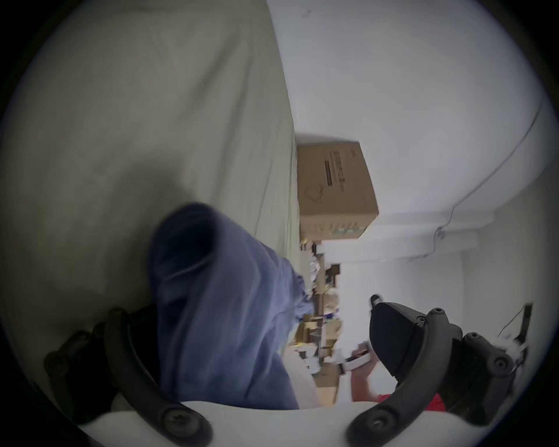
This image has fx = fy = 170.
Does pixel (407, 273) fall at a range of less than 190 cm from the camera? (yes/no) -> no
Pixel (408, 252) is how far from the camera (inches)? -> 120.6 in
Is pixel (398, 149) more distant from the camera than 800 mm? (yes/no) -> yes
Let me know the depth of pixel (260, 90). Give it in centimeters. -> 21.4 cm
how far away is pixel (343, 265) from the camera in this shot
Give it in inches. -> 129.6 in
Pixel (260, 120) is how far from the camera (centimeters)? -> 22.2 cm
